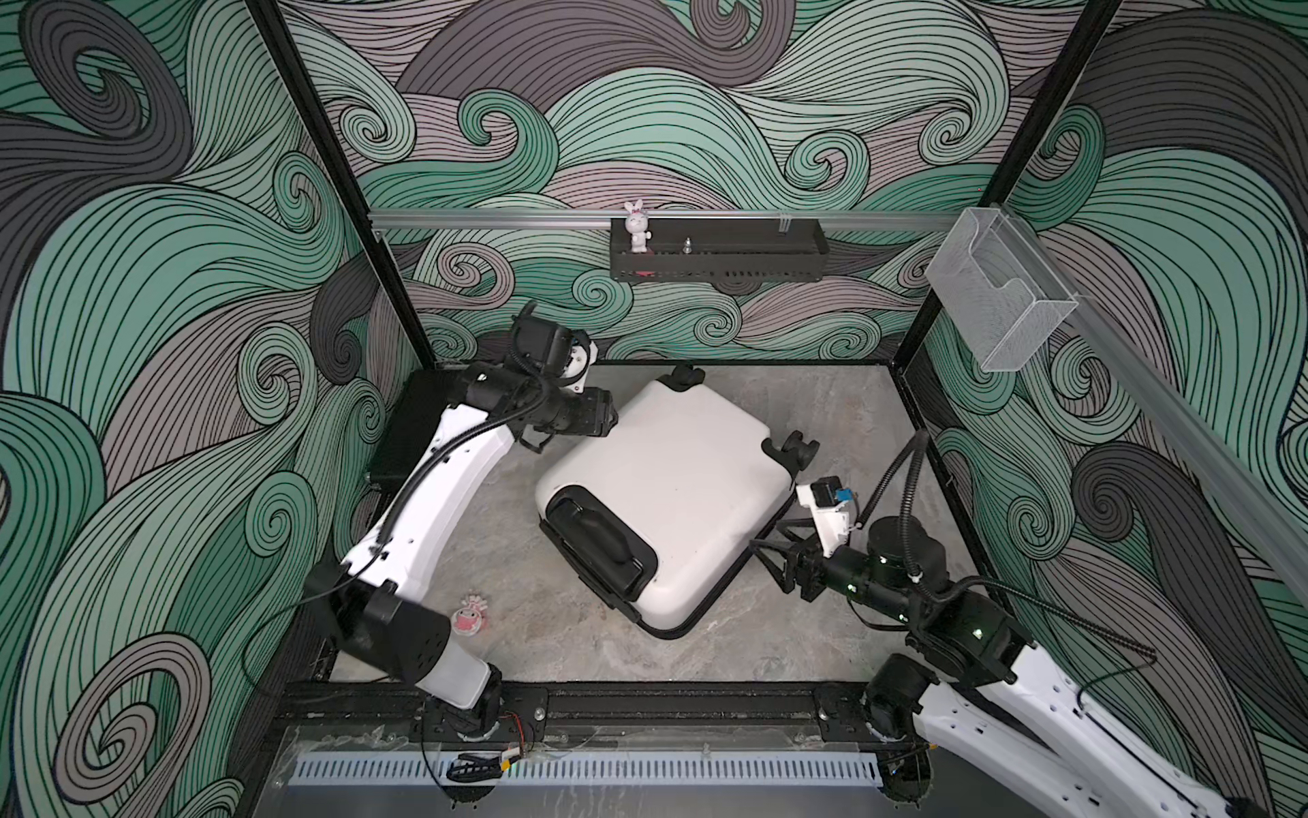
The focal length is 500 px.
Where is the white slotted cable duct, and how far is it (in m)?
(415, 767), 0.709 m
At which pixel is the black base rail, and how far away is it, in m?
(534, 712), 0.744 m
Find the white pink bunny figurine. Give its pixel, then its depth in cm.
(636, 220), 90.1 cm
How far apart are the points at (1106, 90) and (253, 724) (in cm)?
155.3
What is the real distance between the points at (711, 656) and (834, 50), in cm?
98.1
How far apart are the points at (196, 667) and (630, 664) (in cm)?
57.6
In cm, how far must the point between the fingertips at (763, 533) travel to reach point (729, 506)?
6.7
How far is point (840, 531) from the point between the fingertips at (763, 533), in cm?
11.7
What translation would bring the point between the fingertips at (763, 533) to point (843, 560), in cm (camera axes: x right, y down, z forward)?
7.2, 0.6, -10.0
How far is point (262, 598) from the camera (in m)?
0.734
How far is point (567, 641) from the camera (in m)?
0.820
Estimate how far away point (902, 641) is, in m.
0.820
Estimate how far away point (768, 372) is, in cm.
123.2
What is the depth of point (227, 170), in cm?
67.1
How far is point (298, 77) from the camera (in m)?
0.775
